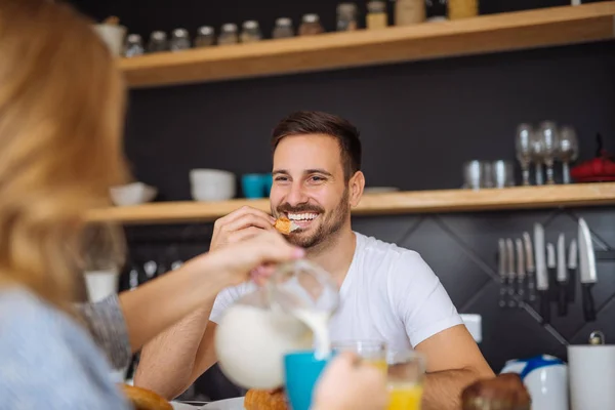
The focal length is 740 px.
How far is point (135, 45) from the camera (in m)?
3.094
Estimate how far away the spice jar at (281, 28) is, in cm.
288.5
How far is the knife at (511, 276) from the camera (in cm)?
272.7
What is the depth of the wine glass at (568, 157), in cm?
257.8
